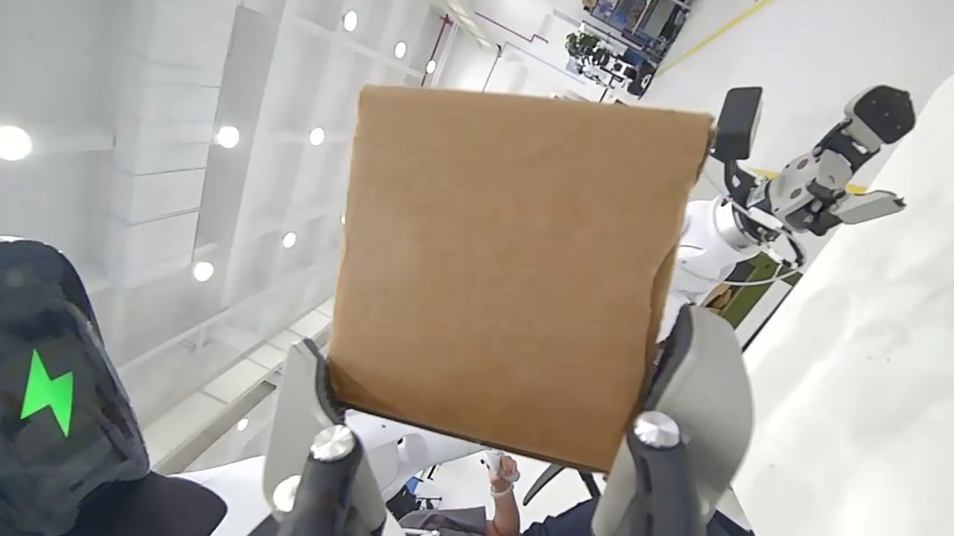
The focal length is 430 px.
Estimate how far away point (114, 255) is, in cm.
393.8
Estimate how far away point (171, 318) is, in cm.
473.2
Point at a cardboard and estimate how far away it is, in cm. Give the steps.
Position in the image: (510, 236)
Edges: (489, 444), (537, 98)
Size in the image = √((537 − 489)² + (444 − 98)²) = 349 px
Real size ≈ 8.5 cm
Distance from the camera = focal length × real size / size in the image = 430 × 8.5 / 349 = 10.5 cm
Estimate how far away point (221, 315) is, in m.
5.357
